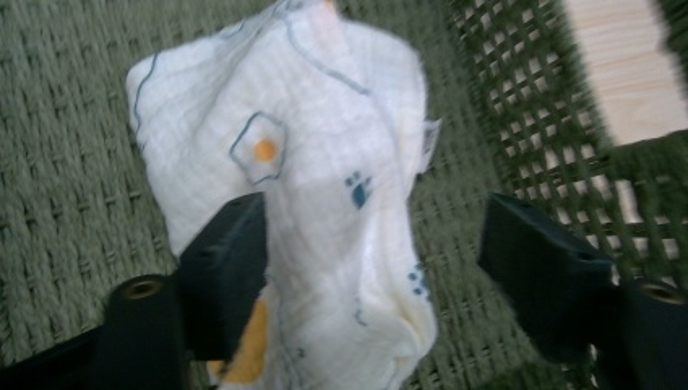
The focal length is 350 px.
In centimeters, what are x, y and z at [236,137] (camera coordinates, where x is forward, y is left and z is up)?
(14.3, 4.3, 2.3)

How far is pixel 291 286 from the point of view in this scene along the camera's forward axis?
0.418 feet

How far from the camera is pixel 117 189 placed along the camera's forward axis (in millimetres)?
161

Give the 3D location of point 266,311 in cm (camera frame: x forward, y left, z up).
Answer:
(13.0, 2.8, -4.3)

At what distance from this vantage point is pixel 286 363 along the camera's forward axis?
0.411 ft

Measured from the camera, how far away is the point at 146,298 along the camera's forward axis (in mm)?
61

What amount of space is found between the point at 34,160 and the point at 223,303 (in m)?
0.149

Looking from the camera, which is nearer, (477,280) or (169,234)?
(169,234)

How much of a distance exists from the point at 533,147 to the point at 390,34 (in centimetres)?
10.0

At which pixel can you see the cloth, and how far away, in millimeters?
(325, 195), 132 millimeters

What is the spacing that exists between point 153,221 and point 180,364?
0.131 meters

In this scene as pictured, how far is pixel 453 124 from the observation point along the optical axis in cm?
20.0

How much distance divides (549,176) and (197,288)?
0.171 meters

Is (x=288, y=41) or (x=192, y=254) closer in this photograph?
(x=192, y=254)

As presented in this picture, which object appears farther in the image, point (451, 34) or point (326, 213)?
point (451, 34)

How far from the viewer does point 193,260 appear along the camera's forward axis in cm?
6.9

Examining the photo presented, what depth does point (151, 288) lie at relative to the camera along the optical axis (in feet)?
0.209

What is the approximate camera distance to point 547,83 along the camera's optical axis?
0.160 m
